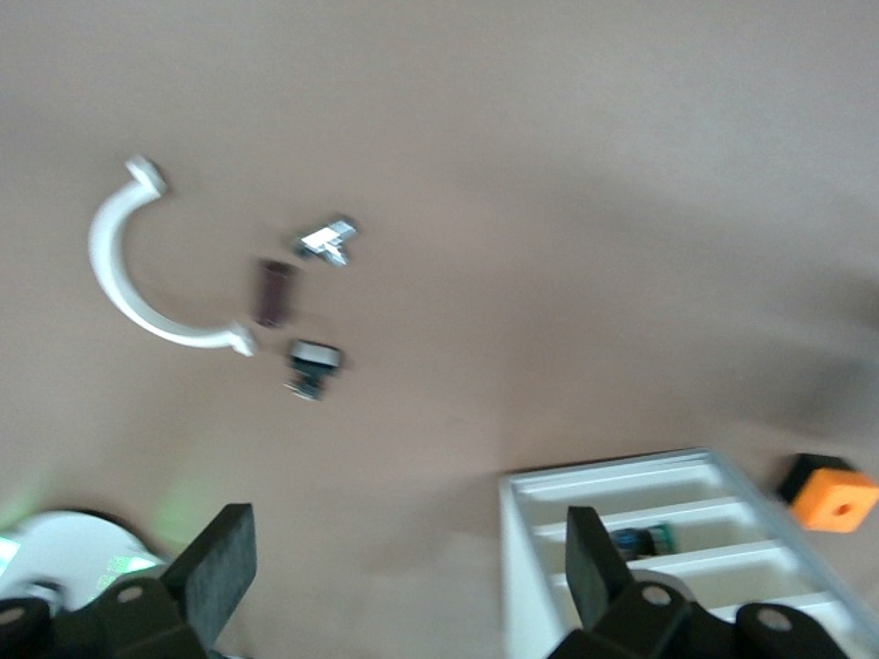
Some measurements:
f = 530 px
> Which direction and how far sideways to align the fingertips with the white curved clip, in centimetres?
Close to 24.9 cm left.
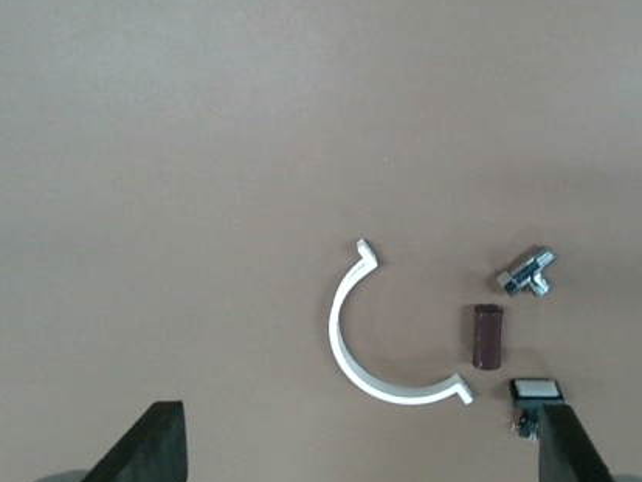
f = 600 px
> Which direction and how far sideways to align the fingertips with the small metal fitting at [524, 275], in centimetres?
Close to 13.2 cm right.
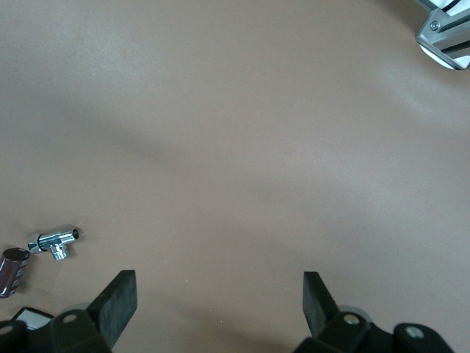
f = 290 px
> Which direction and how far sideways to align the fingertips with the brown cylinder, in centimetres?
Close to 28.5 cm left.
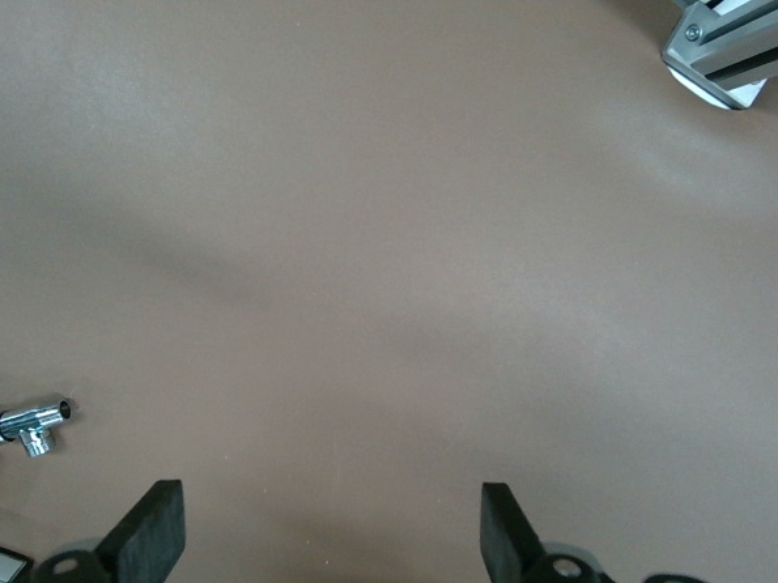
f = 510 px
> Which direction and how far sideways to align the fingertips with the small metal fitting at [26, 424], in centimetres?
Close to 24.3 cm left.
